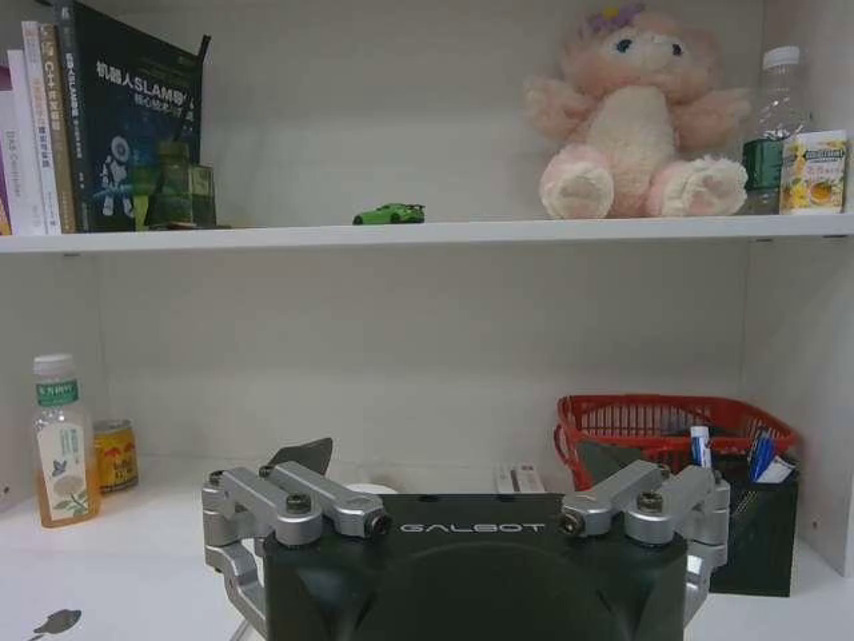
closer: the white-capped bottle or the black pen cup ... the black pen cup
